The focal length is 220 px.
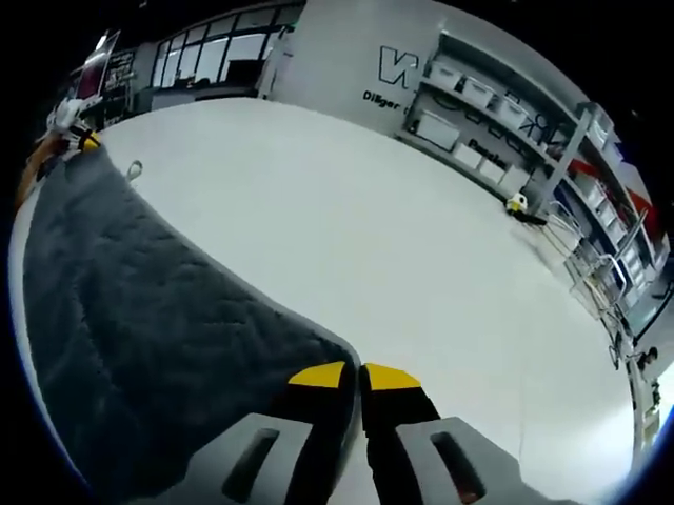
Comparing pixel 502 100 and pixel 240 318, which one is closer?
pixel 240 318

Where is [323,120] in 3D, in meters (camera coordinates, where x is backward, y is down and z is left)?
(-0.694, -0.521, 0.090)

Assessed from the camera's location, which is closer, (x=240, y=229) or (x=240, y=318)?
(x=240, y=318)

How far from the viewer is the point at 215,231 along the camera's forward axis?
0.164 metres

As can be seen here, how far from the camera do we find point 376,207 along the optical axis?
0.283 meters

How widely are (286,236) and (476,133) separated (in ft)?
8.424

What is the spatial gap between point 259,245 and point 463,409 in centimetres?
20.1

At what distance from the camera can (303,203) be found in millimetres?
235

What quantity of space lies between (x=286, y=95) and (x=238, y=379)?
117.60 inches

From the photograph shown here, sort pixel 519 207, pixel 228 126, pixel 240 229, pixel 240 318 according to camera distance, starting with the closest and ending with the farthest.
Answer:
pixel 240 318 → pixel 240 229 → pixel 228 126 → pixel 519 207

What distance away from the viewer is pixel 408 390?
80 mm

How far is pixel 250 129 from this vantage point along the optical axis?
1.303ft

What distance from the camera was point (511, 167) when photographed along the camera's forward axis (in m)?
1.557

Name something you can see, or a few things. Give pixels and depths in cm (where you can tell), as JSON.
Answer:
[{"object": "tabletop", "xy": [421, 263], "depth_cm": 22.5}, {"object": "towel", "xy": [137, 316]}]

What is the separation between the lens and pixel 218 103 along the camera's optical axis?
630mm

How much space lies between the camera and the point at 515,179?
159.2 cm

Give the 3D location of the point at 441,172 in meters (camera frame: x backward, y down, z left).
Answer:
(-0.647, -0.298, -0.307)

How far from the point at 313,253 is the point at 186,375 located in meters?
0.133
